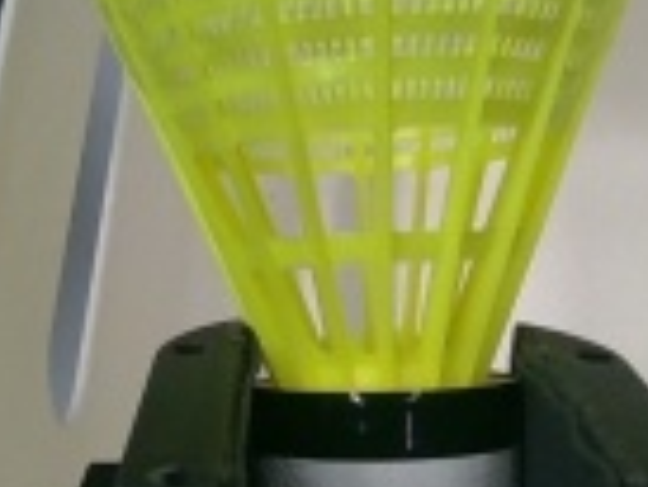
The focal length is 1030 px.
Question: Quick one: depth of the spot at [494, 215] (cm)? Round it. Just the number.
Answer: 9

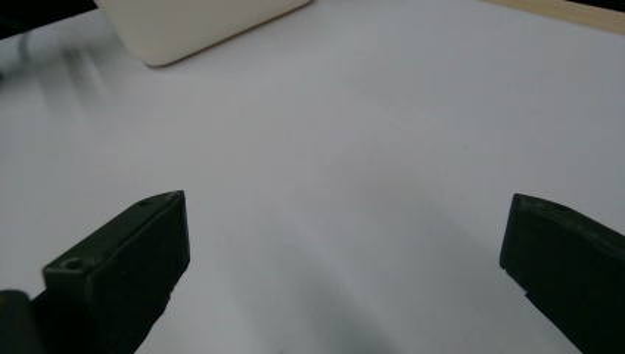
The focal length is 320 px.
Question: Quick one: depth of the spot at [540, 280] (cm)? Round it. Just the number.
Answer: 8

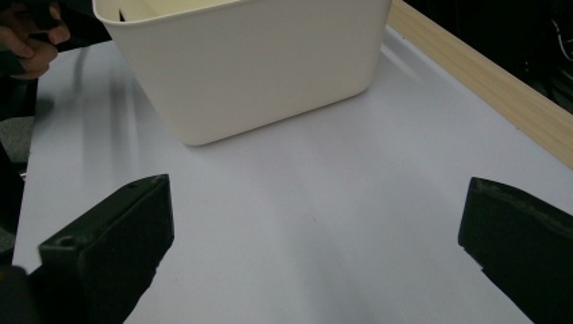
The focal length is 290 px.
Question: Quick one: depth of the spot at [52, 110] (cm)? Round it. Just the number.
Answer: 38

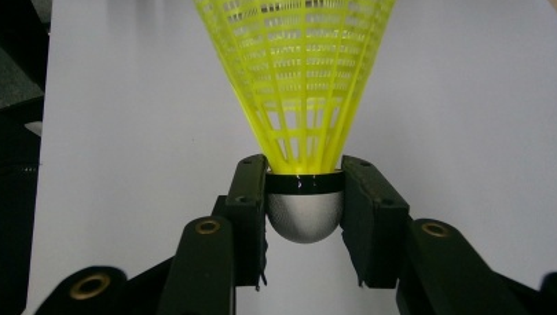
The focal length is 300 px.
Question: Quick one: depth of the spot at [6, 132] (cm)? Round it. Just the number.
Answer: 31

